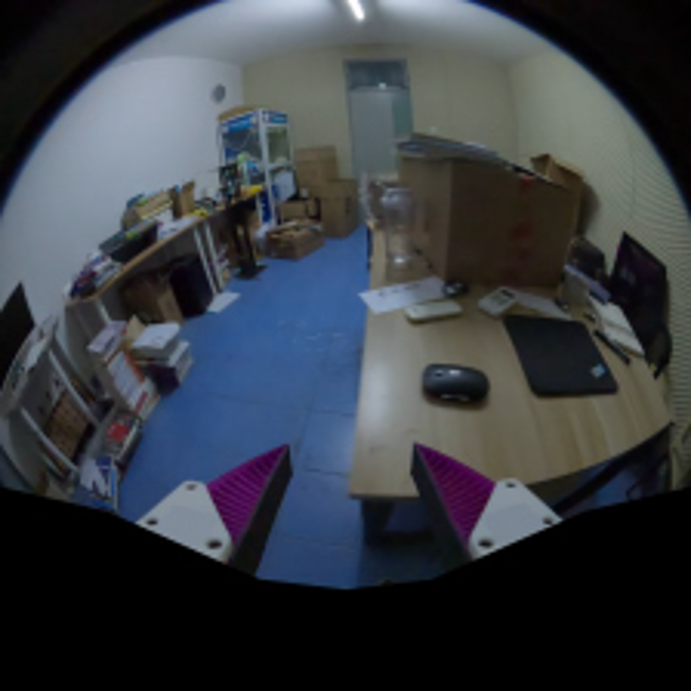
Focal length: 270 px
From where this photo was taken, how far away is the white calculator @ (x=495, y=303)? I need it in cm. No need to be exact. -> 52 centimeters
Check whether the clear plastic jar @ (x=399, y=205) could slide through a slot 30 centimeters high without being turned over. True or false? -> True
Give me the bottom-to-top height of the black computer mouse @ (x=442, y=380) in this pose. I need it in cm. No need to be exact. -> 3 centimeters
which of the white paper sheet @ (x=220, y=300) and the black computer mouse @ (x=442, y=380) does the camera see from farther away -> The white paper sheet
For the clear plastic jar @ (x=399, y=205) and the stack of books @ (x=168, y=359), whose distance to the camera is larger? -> The stack of books
